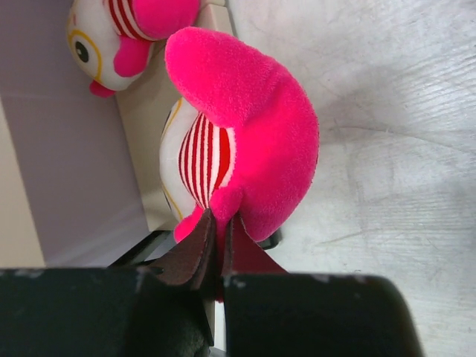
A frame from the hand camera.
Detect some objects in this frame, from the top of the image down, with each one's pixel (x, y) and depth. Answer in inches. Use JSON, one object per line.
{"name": "beige box", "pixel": [80, 183], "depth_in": 16.1}
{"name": "black plastic object", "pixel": [140, 252], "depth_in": 13.3}

